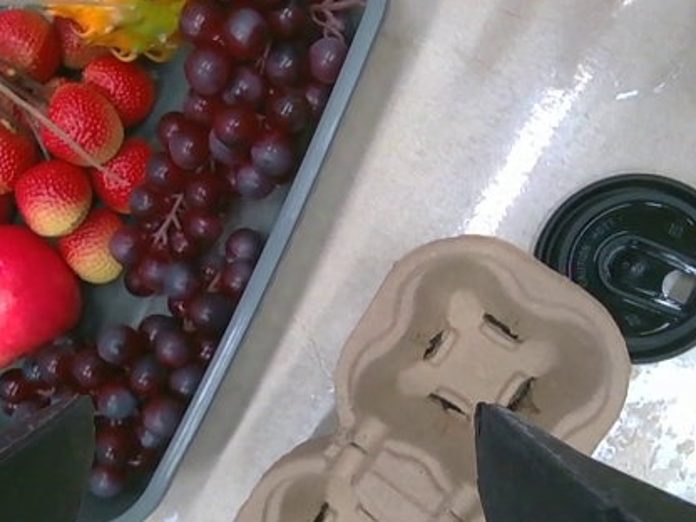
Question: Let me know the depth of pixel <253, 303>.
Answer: 29.3 cm

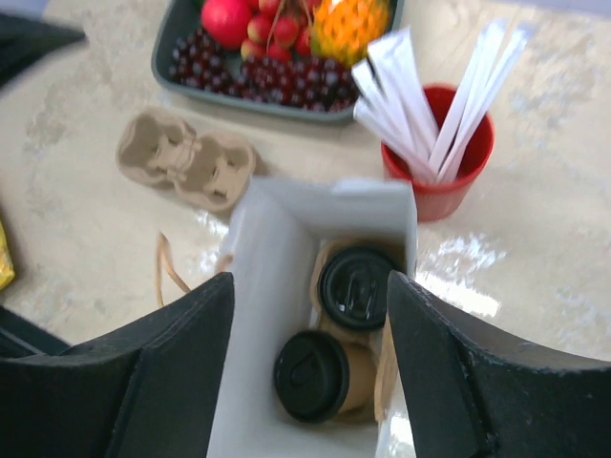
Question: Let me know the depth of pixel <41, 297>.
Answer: 59.9 cm

